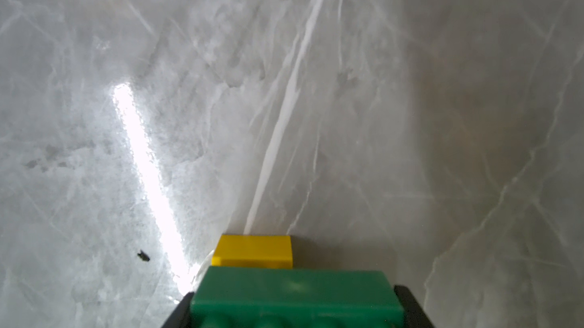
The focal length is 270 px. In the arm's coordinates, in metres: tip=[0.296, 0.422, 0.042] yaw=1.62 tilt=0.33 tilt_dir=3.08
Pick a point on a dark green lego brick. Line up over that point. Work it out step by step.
Dark green lego brick: at (295, 286)
Going straight down, the gripper lands at: (279, 309)
Error right in the picture: about 0.005 m
Error up in the picture: about 0.014 m
Picture right, in the arm's axes = (cos(yaw), sin(yaw)) = (cos(1.62), sin(1.62)) = (-0.049, 0.999)
Picture up, in the arm's axes = (-sin(yaw), cos(yaw)) = (-0.999, -0.049)
Move = error right * picture right + error up * picture up = 0.005 * (-0.049, 0.999) + 0.014 * (-0.999, -0.049) = (-0.014, 0.004) m
Target = tip + move = (0.296, 0.422) + (-0.014, 0.004) = (0.282, 0.426) m
Distance to move = sqrt((-0.014)^2 + 0.004^2) = 0.015 m
Lined up before moving (within 0.02 m)? 0.015 < 0.02, so yes
